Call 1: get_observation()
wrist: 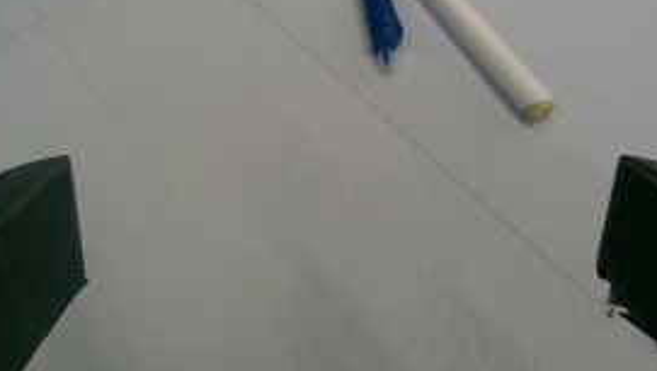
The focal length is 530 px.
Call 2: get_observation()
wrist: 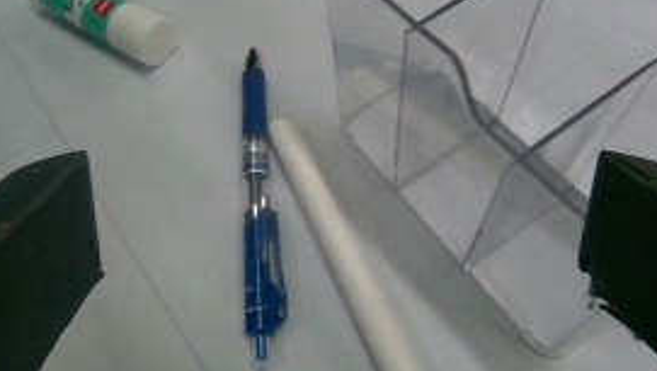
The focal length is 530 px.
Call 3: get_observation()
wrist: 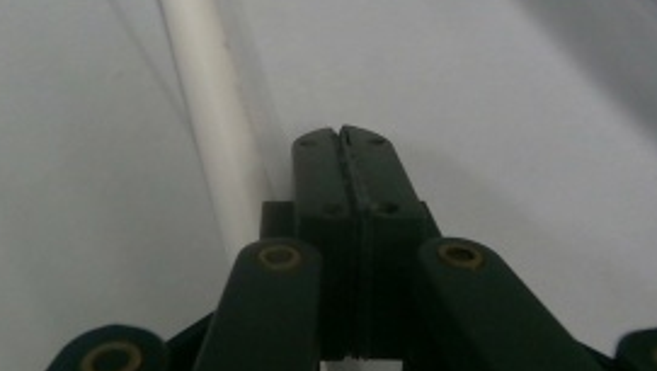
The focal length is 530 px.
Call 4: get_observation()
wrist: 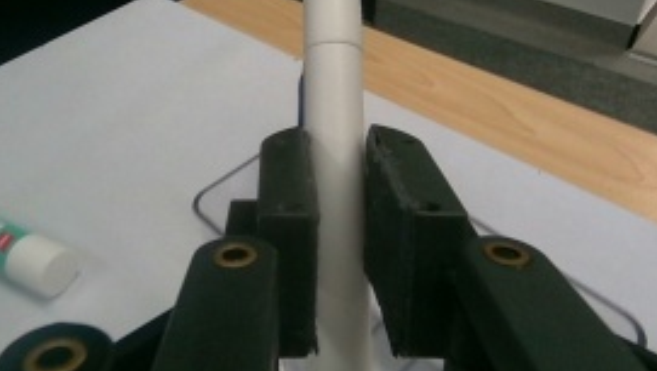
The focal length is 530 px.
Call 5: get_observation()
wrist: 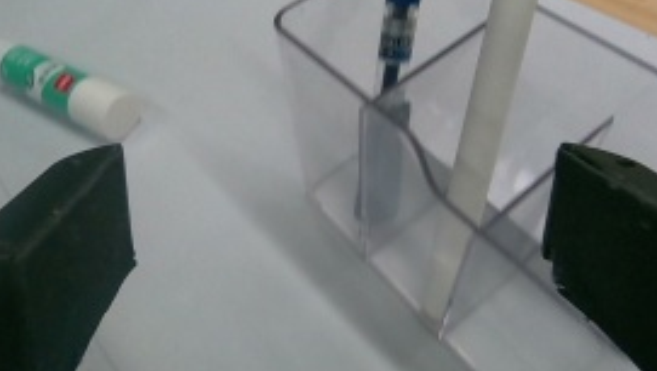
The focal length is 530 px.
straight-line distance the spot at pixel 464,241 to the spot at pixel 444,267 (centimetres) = 2.4
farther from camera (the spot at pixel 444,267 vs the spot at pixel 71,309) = spot at pixel 444,267
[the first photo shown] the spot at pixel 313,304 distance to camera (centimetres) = 19.8
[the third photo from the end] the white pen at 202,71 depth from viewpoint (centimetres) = 11.8
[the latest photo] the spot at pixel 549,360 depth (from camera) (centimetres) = 19.9
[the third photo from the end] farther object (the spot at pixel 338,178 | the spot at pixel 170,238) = spot at pixel 170,238
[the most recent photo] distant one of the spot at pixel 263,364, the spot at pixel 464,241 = spot at pixel 263,364
